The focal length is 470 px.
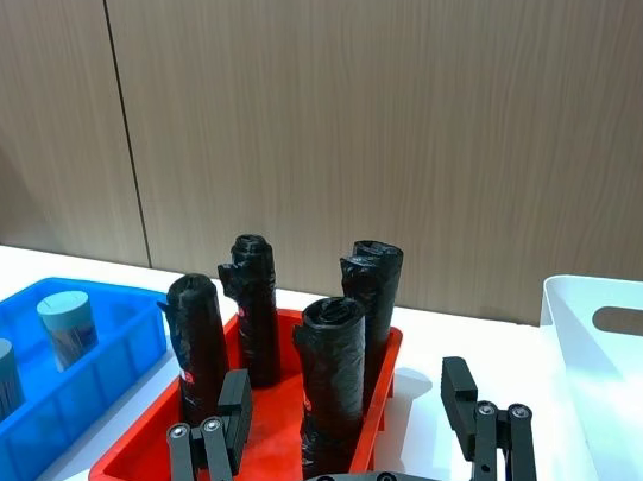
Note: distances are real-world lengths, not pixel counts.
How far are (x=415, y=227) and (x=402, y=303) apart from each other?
0.115 meters

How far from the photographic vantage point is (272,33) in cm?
56.4

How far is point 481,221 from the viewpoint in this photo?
560 mm

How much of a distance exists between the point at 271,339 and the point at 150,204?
0.361 m

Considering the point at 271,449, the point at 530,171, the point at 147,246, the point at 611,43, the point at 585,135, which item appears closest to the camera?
the point at 271,449

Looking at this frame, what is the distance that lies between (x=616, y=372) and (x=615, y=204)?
0.178 m

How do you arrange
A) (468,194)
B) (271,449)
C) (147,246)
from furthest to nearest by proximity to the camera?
1. (147,246)
2. (468,194)
3. (271,449)

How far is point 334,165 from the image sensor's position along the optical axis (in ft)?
1.968

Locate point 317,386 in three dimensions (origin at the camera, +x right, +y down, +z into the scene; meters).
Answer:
(-0.002, 0.101, 0.326)

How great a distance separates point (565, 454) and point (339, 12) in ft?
1.585

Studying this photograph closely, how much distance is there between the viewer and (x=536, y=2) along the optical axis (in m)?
0.455

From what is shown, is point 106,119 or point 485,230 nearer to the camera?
point 485,230

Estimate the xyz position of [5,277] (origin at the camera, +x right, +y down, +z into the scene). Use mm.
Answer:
(-505, 59, 758)

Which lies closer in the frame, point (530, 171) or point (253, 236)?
point (253, 236)

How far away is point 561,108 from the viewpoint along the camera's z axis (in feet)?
1.583

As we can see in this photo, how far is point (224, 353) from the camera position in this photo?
1.261 feet

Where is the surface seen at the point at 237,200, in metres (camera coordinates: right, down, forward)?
(-0.120, -0.058, 0.670)

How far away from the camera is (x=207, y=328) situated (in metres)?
0.360

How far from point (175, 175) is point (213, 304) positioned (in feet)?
1.259

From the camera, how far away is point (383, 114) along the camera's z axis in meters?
0.554

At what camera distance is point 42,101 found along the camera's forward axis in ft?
2.360

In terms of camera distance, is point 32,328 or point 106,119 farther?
point 106,119

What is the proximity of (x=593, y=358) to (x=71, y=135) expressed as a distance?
0.766 m
